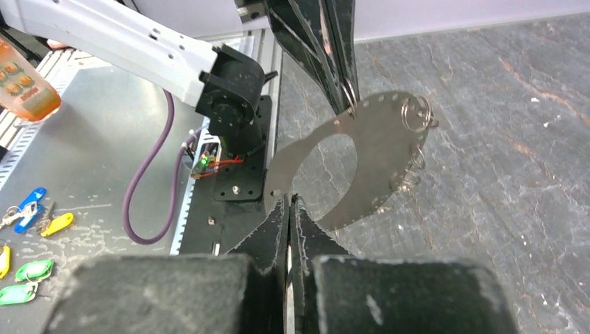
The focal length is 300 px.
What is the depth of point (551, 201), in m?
0.35
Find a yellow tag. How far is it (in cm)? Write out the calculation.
Pixel: (60, 223)
Edges: (41, 232), (73, 216)
Span in pixels = √((73 - 41)² + (232 - 216)²) = 36 px
Actual span ≈ 5.0 cm
Depth = focal length · actual span / span in pixels = 300 · 5.0 / 36 = 41.7 cm
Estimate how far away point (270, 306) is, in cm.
5.1
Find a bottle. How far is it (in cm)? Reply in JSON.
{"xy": [29, 97], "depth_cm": 53.2}
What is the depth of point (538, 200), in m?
0.35
